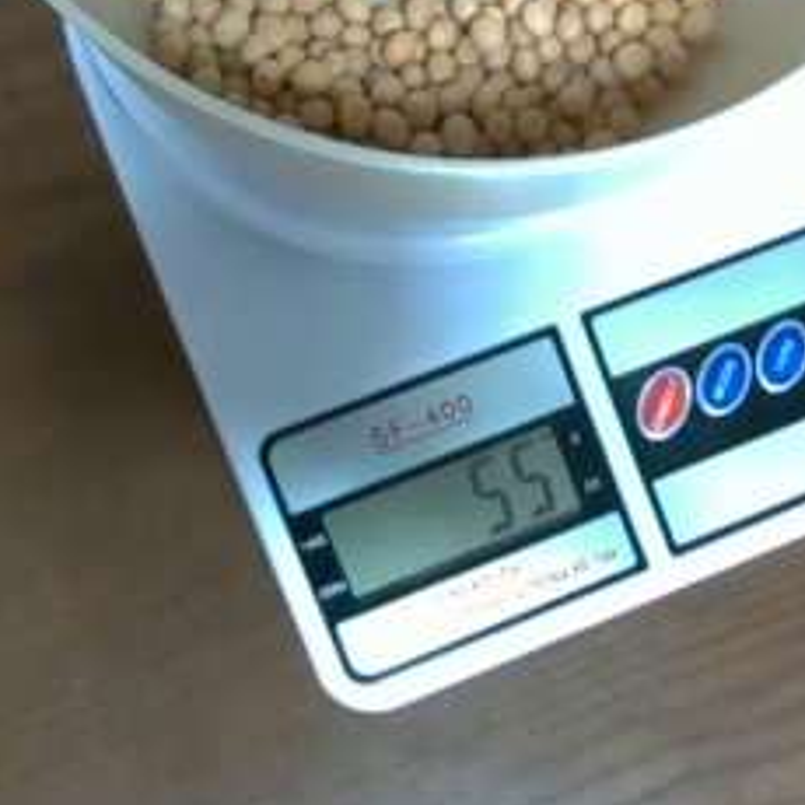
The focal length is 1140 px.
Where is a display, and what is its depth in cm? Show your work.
Location: (488, 495)
Edges: (338, 553), (565, 470)
Size in the image = √((565 - 338)² + (553 - 470)²) = 242 px
Actual size ≈ 5.2 cm
Depth = focal length · actual size / size in the image = 1140 · 5.2 / 242 = 24.5 cm
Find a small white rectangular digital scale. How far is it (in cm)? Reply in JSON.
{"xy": [551, 414], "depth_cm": 24.5}
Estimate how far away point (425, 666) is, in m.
0.24
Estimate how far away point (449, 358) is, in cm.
24.2
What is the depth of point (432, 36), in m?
0.22
